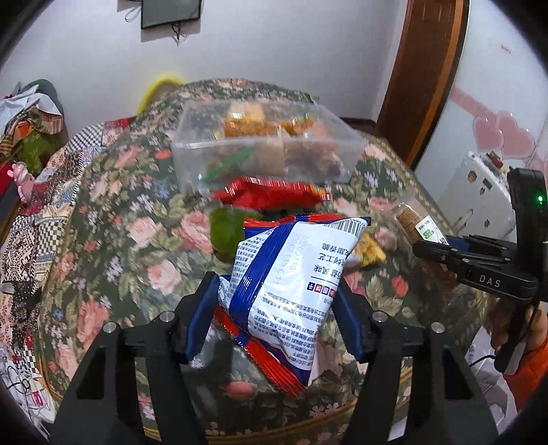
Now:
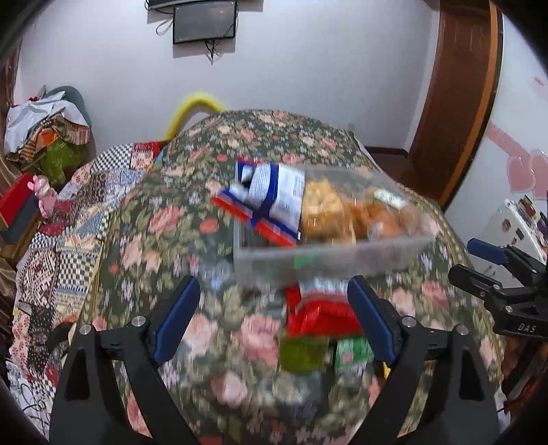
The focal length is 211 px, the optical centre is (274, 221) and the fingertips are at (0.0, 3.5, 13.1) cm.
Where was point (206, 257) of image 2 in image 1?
[158, 175]
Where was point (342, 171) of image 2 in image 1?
[283, 104]
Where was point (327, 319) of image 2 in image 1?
[248, 189]
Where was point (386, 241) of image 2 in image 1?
[311, 138]
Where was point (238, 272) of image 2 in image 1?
[180, 177]
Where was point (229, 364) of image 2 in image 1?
[166, 252]
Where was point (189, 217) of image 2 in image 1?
[148, 151]
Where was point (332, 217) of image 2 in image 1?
[254, 123]
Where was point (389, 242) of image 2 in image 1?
[313, 139]
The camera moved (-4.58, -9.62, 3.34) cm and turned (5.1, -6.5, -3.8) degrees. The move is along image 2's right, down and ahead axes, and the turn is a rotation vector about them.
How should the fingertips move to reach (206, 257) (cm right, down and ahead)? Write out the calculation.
Same point in image 1: (158, 175)
Lens distortion: too large to triangulate
Depth: about 25.2 cm
Right of the camera: about -8.6 cm
Down from the camera: about 4.6 cm
Offset = (right, down, depth) - fingertips = (-8.6, 4.6, 25.2) - (0.0, 3.5, 13.1) = (-8.6, 1.1, 12.1) cm
Between the fingers? no
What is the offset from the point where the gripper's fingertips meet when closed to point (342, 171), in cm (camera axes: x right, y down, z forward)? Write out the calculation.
Same point in image 1: (283, 104)
Lens distortion: too large to triangulate
Depth: about 31.2 cm
Right of the camera: about 10.6 cm
Down from the camera: about -7.8 cm
Offset = (right, down, depth) - fingertips = (10.6, -7.8, 31.2) - (0.0, 3.5, 13.1) = (10.6, -11.3, 18.1) cm
Between the fingers? no
